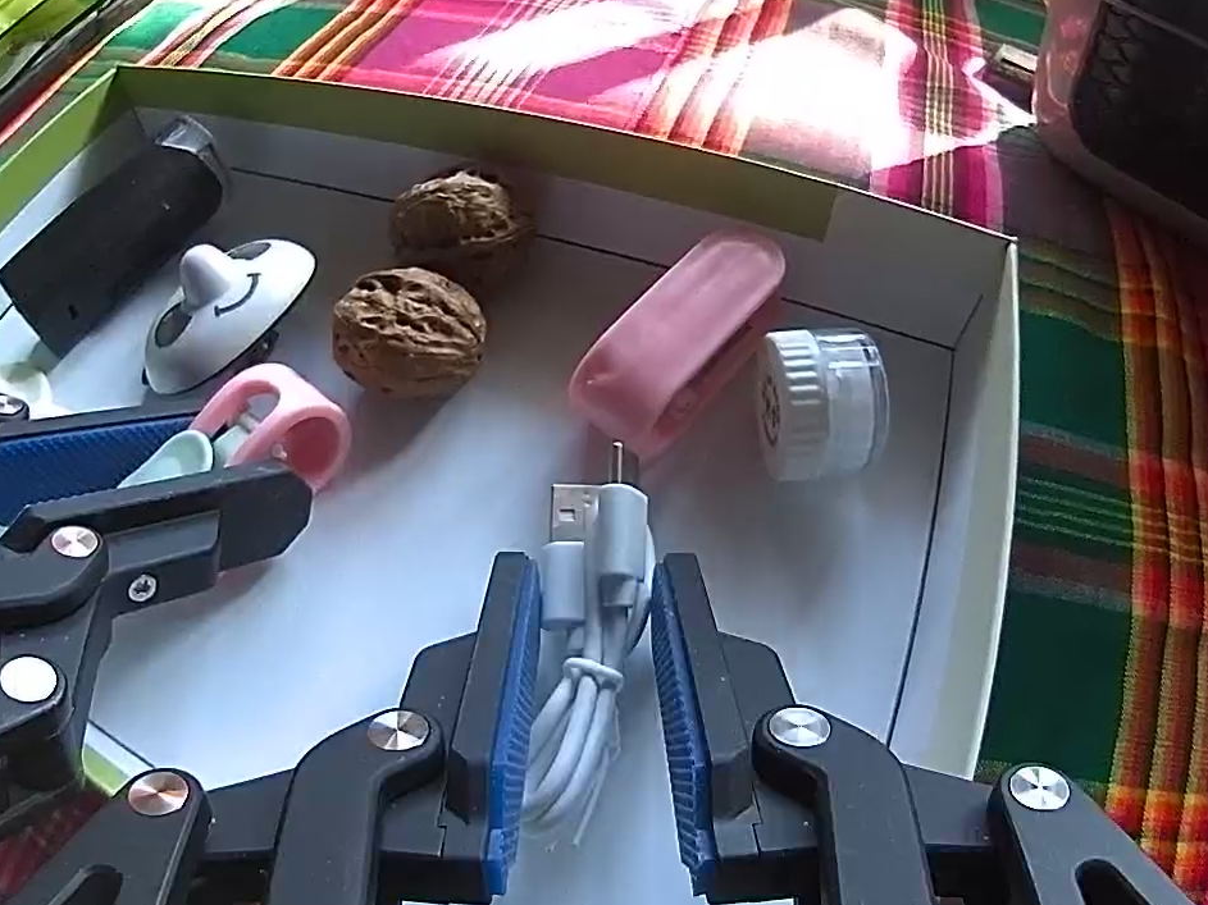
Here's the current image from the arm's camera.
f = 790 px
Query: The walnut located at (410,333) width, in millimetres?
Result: Around 29 mm across.
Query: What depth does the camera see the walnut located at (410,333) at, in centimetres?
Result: Depth: 14.0 cm.
